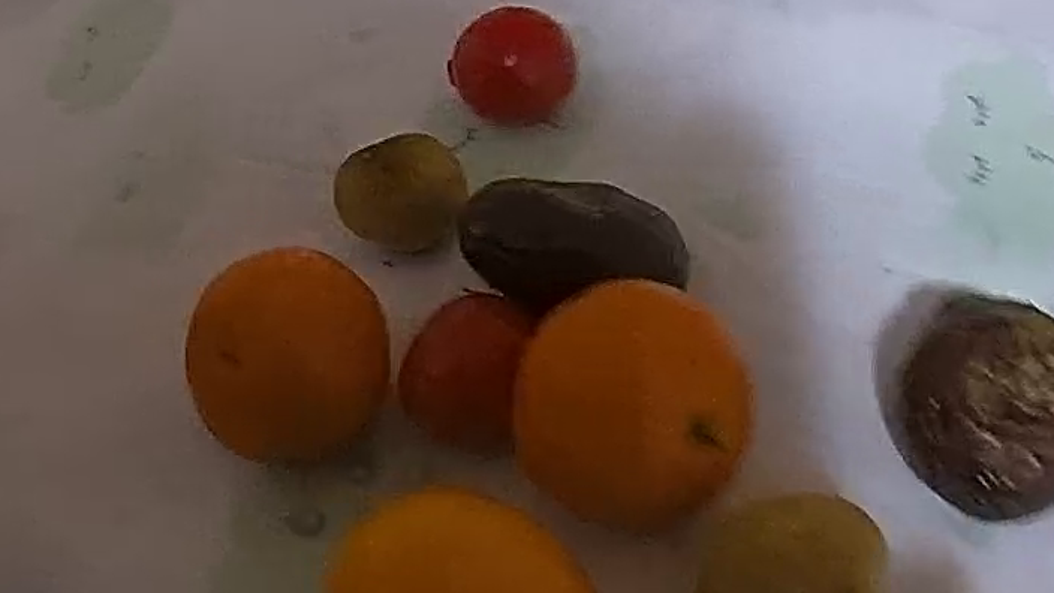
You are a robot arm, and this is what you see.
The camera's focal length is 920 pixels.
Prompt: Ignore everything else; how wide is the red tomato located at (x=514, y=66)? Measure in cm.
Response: 3.1

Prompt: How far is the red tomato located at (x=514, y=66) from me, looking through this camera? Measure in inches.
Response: 7.9

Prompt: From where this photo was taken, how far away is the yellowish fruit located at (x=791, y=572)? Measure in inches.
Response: 4.9

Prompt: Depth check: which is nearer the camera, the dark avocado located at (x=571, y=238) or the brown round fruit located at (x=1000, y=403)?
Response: brown round fruit

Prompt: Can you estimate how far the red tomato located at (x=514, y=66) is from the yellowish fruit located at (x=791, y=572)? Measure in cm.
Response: 13.3

